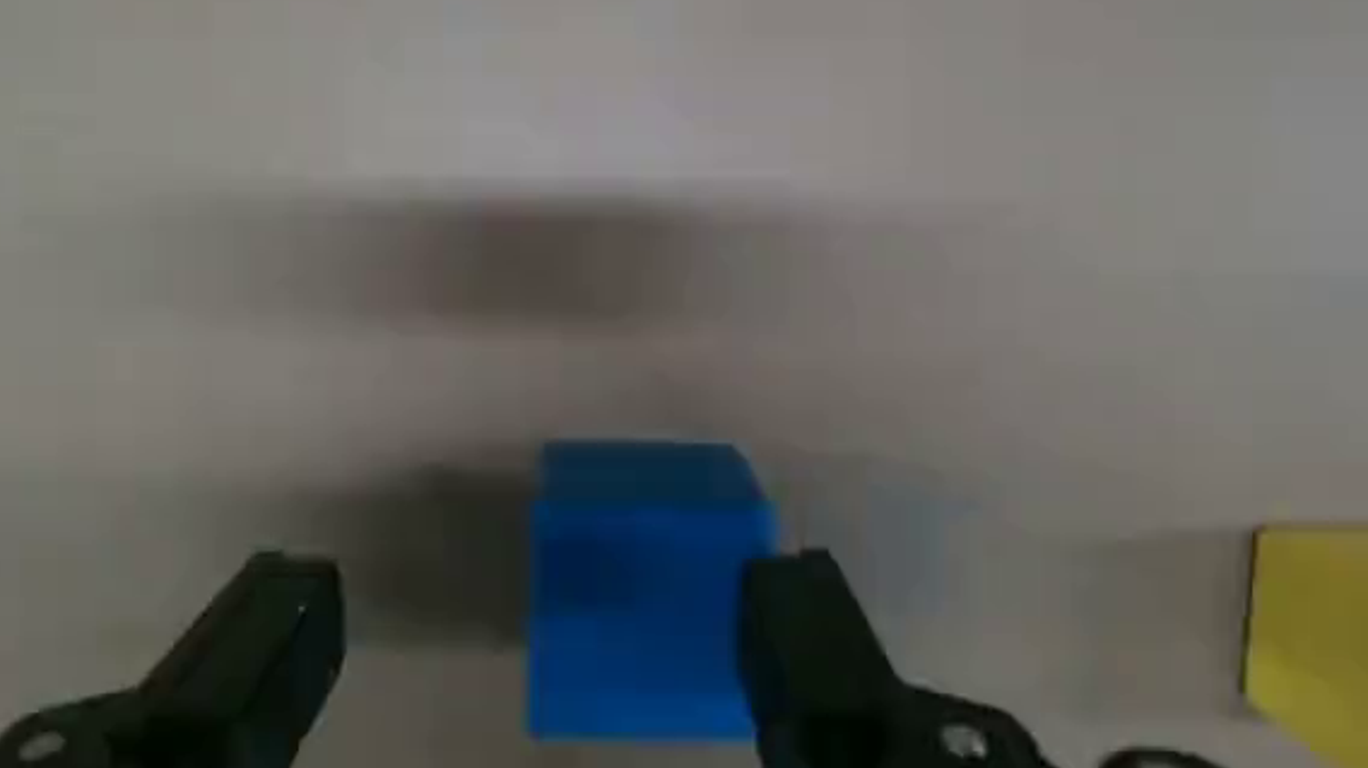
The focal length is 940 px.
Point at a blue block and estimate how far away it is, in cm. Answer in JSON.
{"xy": [649, 528], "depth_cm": 18.3}
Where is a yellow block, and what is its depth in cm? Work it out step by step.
Position in the image: (1306, 648)
Edges: (1306, 528), (1306, 742)
Size in the image = 742 - 528 = 214 px
Actual size ≈ 5.0 cm
Distance = focal length × actual size / size in the image = 940 × 5.0 / 214 = 22.0 cm
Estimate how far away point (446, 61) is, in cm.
21.9
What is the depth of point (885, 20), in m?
0.223
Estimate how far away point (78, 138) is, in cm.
21.7
